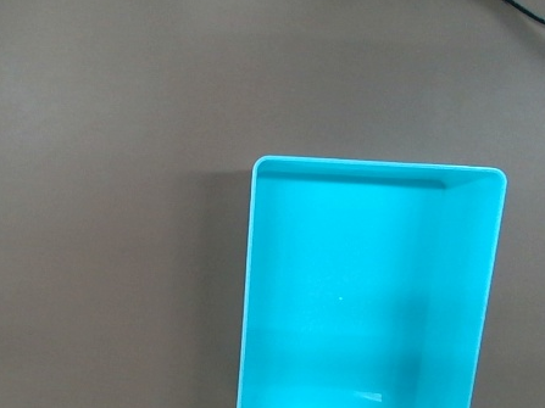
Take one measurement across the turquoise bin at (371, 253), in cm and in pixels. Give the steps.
Actual size ≈ 25.2 cm
Opposite edges: (246, 307), (483, 323)
Size in the image = √((483 − 246)² + (323 − 307)²) = 238 px
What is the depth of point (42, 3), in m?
0.509
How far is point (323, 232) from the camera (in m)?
0.552
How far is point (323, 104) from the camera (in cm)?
52.5
